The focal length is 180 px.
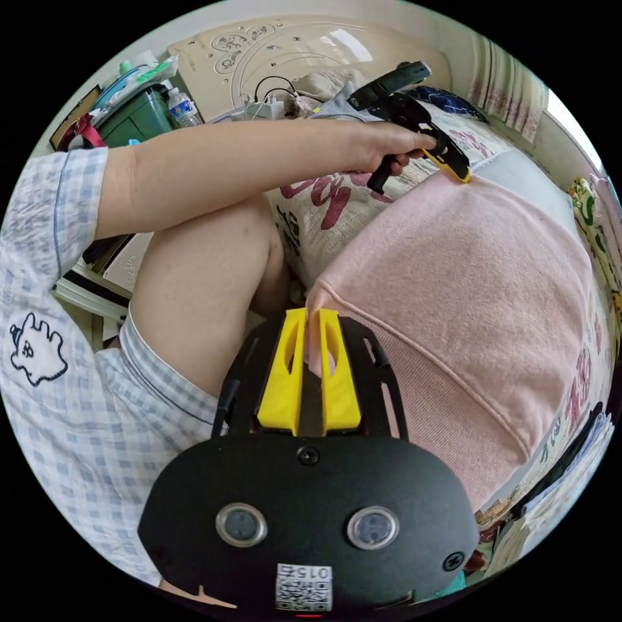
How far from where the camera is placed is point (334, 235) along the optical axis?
0.249 metres

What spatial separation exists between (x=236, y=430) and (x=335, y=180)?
379mm

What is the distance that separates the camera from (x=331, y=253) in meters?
0.246

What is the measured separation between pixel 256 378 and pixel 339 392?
3.6cm

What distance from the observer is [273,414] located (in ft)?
0.202

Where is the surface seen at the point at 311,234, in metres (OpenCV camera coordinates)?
(0.001, -0.127, 0.266)

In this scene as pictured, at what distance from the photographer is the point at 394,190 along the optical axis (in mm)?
237

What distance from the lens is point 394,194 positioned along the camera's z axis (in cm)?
23.4

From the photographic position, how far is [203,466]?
1.53 inches

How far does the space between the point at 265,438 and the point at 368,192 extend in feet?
1.096

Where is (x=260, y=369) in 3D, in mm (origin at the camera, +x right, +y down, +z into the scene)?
(-23, 24, 79)

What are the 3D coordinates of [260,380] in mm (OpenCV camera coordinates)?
(-22, 27, 75)

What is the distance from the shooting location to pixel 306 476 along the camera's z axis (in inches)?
1.55

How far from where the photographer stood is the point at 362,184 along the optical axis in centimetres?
26.8

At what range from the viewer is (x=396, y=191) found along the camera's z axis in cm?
23.5

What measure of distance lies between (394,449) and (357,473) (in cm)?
1.4

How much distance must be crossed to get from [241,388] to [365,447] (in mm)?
53
